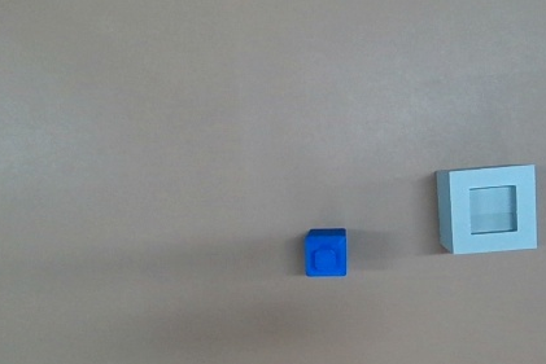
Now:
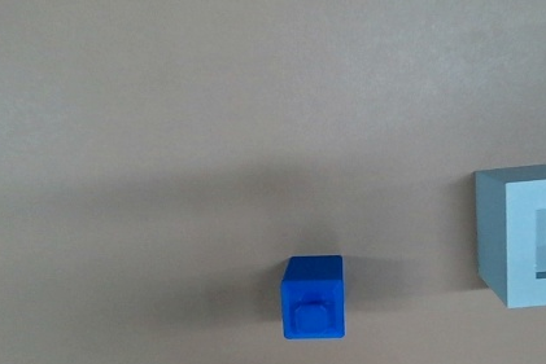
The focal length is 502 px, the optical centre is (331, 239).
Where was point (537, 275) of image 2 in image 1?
[472, 232]
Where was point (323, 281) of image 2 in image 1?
[333, 236]
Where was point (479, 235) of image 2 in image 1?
[439, 214]
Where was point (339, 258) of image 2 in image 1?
[343, 229]
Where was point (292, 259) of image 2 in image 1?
[311, 229]
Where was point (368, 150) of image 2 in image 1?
[364, 156]
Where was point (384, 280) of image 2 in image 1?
[375, 246]
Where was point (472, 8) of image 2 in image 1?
[432, 64]
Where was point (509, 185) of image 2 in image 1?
[451, 173]
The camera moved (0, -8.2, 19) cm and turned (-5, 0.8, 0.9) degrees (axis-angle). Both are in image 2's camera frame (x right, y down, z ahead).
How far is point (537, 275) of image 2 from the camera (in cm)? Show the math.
Match in image 1: (472, 232)
Lens distortion: small
Without the rotation = (472, 232) rotated by (5, -0.8, -0.9) degrees = (465, 186)
Shift in y = 186 - 275 = -89 px
Pixels from centre = 186 - 239 = -53 px
Depth = (focal length * move down - pixels from centre * move ahead) / shift = (502 * (-8.2) - (-53) * 19) / (-89) = (-4116.4 - (-1007)) / (-89) = -3109.4 / (-89) = 34.9 cm
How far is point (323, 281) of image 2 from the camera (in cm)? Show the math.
Match in image 1: (333, 236)
Lens distortion: small
Without the rotation = (333, 236) rotated by (5, -0.8, -0.9) degrees = (326, 192)
Shift in y = 192 - 281 = -89 px
Pixels from centre = 192 - 239 = -47 px
Depth = (focal length * move down - pixels from centre * move ahead) / shift = (502 * (-8.2) - (-47) * 19) / (-89) = (-4116.4 - (-893)) / (-89) = -3223.4 / (-89) = 36.2 cm
